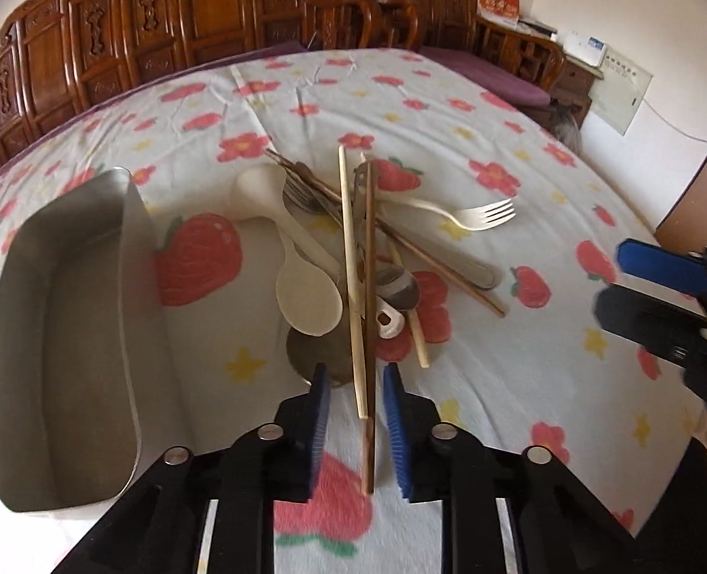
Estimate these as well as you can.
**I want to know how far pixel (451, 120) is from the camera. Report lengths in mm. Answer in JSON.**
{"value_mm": 331}

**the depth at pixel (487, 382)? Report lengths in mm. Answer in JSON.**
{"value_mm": 154}

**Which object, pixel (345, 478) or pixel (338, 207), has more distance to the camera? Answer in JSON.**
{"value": "pixel (338, 207)"}

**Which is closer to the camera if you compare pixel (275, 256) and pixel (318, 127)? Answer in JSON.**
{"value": "pixel (275, 256)"}

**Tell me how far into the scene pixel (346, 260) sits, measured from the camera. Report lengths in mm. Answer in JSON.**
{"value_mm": 173}

